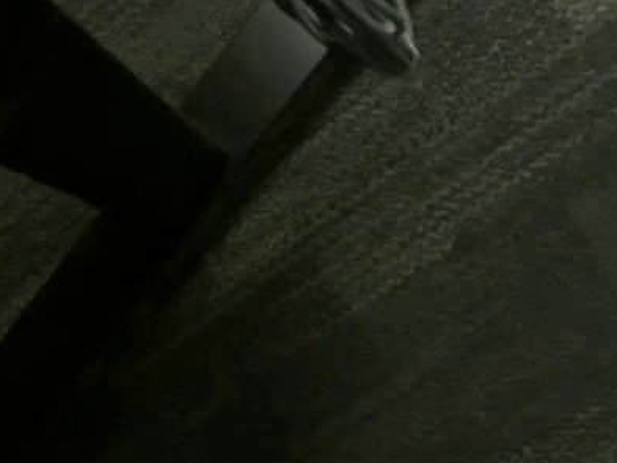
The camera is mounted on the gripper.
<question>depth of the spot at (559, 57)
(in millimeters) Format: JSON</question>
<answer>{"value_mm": 992}</answer>
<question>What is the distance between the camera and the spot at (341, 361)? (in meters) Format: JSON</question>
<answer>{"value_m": 0.999}</answer>
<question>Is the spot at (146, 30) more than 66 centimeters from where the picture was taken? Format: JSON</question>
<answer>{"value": true}</answer>
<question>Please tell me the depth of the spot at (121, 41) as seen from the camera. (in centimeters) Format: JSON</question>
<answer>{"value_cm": 102.7}</answer>
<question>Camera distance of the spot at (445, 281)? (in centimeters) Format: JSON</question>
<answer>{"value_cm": 99.3}</answer>
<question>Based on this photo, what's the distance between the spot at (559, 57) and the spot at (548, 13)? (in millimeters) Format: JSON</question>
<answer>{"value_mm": 36}</answer>
